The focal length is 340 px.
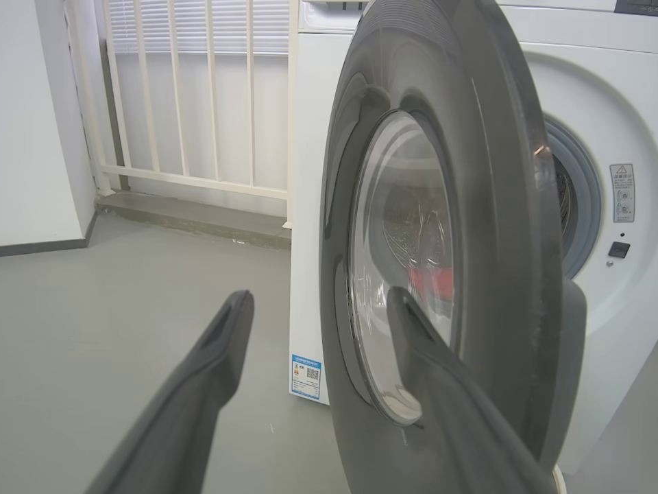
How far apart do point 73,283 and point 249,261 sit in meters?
0.641

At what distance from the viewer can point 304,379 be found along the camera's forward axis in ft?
2.311

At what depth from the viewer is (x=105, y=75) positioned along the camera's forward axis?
5.146 ft

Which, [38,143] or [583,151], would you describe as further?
[38,143]

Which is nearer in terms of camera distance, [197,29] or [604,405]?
[604,405]

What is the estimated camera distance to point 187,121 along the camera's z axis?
5.061 feet

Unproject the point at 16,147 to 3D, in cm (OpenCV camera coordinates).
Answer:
(-117.7, -37.6, 123.8)

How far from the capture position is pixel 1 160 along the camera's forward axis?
123.2 centimetres

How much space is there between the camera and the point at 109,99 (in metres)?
1.618

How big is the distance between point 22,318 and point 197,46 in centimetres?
118.7

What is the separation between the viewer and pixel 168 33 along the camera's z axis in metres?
1.393

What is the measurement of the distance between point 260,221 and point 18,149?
3.152ft

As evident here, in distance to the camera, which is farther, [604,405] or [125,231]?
[125,231]

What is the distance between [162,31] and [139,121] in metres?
0.427

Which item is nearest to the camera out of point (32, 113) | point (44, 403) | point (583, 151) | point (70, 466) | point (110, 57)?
point (583, 151)

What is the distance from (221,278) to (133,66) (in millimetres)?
1072

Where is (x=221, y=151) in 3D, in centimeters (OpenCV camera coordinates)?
(-49.6, -43.5, 156.3)

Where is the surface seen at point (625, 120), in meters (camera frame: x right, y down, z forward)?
(0.369, -0.158, 0.405)

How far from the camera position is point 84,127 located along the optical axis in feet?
5.343

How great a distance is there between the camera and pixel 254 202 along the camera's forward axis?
1683mm

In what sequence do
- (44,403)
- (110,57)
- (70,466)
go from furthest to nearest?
(110,57), (44,403), (70,466)

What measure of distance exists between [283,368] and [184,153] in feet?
3.928

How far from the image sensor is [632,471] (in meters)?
0.618
